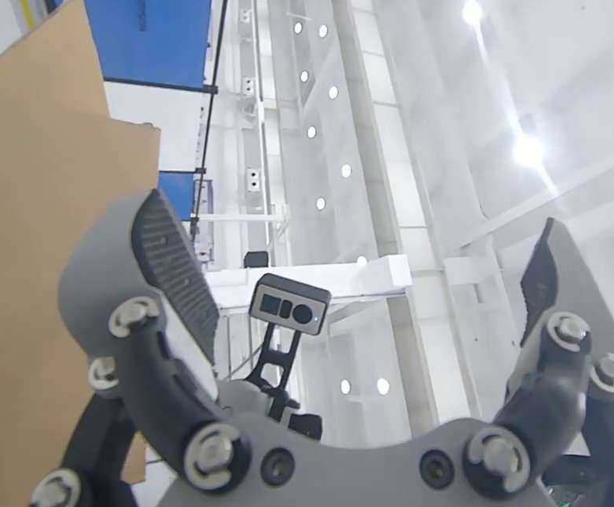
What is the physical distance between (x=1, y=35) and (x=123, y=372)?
2.733 metres

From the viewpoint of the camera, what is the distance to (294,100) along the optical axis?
793.3cm

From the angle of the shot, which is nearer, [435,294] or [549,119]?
[549,119]

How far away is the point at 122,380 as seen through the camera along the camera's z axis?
0.246ft

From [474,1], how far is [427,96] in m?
1.505

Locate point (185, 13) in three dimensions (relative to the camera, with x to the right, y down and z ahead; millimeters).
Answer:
(-824, -1587, 2394)

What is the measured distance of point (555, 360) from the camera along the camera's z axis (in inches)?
2.78

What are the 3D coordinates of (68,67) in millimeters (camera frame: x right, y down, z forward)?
(-204, -157, 321)

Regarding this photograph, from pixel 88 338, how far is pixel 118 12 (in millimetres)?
3021

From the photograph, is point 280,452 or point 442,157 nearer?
point 280,452

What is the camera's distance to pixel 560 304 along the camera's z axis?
8.0 cm

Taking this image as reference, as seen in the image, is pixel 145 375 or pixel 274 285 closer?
pixel 145 375

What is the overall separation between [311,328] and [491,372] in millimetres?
6025

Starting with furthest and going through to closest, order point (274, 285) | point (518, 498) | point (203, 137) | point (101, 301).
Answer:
point (203, 137), point (274, 285), point (101, 301), point (518, 498)

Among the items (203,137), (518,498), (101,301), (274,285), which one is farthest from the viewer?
(203,137)

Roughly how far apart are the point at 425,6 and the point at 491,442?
7.035 meters

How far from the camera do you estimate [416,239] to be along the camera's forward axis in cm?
591.4

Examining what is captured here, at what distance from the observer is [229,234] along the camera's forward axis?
7.113 metres

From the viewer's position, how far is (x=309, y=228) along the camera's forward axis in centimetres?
772.2

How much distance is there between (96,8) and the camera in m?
2.334

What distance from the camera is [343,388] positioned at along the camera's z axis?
7.198 meters

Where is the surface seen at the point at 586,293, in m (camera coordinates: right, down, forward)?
(0.065, 0.010, 0.081)

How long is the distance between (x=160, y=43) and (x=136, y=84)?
502mm
